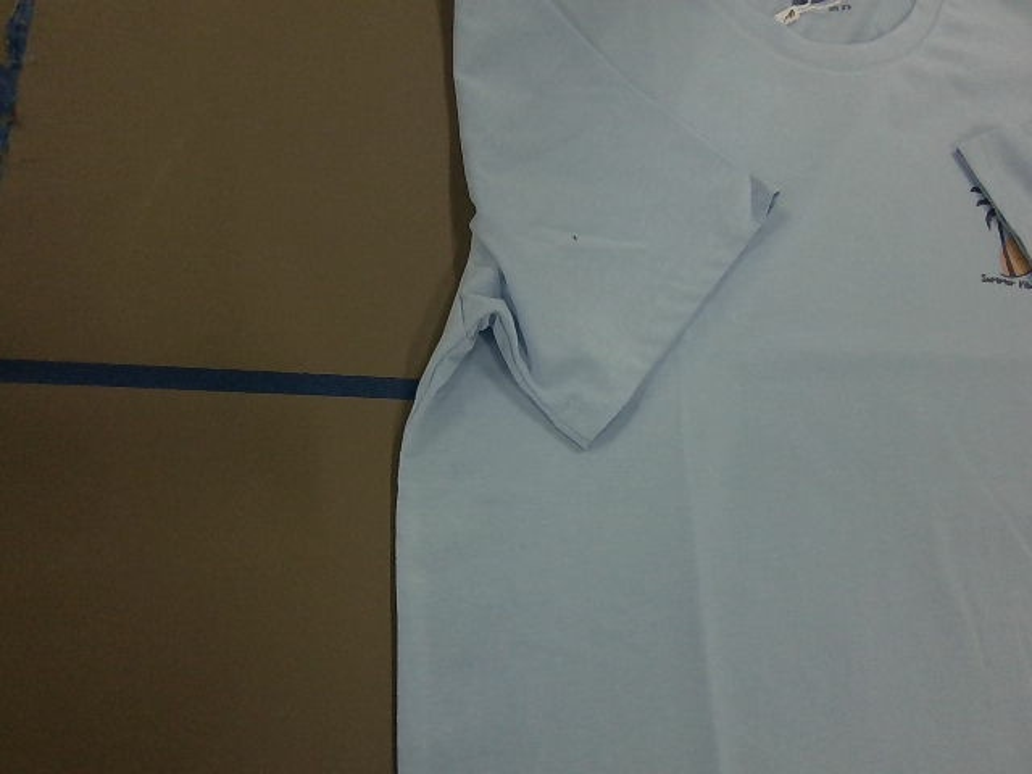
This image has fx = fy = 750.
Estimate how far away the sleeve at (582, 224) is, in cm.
40.0
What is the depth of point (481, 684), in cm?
31.6
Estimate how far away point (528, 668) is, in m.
0.322
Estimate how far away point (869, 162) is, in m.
0.435
